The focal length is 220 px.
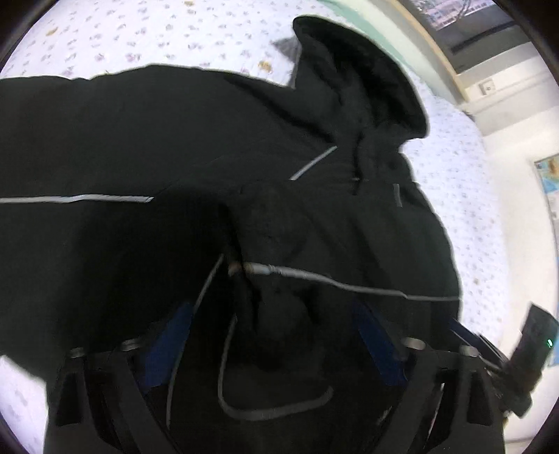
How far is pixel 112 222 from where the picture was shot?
0.11 m

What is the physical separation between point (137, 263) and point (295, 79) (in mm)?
271

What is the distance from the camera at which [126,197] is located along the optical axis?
120 millimetres

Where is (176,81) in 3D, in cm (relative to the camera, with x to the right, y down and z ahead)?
(-8.6, -13.6, 13.6)

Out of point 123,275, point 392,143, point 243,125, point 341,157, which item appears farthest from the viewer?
point 392,143

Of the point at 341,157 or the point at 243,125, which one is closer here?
the point at 243,125

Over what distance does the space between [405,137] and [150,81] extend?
1.264 feet

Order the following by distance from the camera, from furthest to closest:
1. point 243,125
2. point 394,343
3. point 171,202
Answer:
point 243,125, point 171,202, point 394,343

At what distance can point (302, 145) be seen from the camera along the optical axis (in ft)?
0.67

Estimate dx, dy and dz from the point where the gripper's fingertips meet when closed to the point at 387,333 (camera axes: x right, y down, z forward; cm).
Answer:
(5.0, 0.7, -5.1)

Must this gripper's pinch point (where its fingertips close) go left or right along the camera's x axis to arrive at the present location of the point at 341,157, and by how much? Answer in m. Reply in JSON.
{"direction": "right", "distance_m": 0.077}

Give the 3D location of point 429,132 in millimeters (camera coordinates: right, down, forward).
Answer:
(430, -297, 434)

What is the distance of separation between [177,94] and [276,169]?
113 millimetres

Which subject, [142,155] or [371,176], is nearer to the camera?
[142,155]

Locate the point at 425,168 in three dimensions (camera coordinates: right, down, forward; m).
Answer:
(0.335, -0.155, 0.378)

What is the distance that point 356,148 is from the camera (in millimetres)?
243

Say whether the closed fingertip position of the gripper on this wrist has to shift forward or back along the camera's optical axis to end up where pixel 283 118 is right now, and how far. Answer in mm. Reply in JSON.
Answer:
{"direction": "forward", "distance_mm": 62}

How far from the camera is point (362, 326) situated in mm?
98

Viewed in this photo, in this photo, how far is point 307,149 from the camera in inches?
8.11

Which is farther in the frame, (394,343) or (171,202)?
(171,202)

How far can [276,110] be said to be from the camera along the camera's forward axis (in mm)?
186

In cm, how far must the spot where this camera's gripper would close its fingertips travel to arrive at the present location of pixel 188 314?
5.4

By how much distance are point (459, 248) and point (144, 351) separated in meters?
0.62

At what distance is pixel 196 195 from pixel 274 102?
0.12 meters

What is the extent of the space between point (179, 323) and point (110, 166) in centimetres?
11.6

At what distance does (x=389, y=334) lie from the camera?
0.08m

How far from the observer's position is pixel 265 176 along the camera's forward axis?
0.18m
